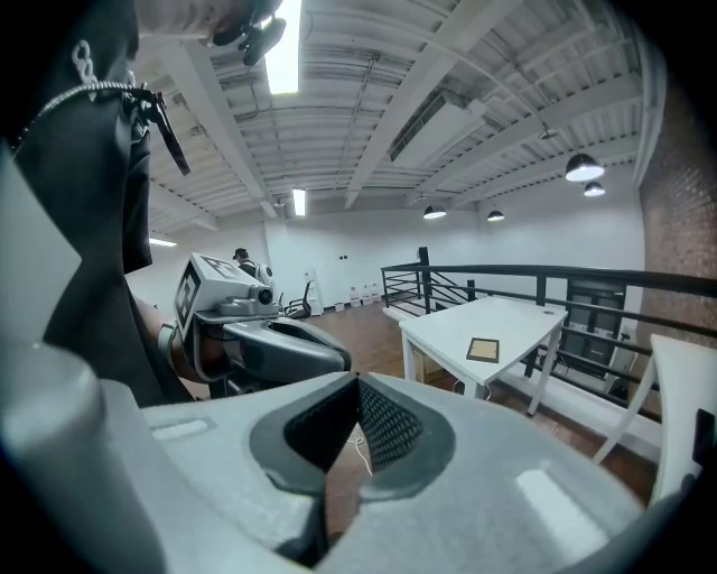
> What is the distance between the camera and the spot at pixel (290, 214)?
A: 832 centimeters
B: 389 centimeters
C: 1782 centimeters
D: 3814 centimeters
B
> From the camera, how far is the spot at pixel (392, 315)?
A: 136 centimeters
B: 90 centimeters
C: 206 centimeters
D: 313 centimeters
D
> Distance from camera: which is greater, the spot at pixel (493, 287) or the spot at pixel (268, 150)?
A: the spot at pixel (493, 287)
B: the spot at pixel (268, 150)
A
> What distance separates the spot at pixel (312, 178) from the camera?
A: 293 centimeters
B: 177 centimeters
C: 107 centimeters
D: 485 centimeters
A
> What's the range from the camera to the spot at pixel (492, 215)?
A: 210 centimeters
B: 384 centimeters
B
